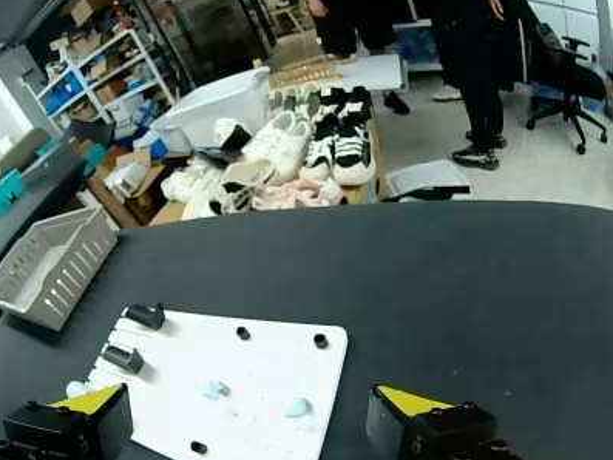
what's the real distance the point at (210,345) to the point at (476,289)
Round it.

27 cm

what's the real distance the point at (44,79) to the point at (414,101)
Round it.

513 cm

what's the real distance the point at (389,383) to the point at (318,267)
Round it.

15 cm

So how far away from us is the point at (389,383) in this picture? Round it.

24 cm

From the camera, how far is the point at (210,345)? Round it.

31 cm

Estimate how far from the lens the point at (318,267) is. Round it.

36 cm

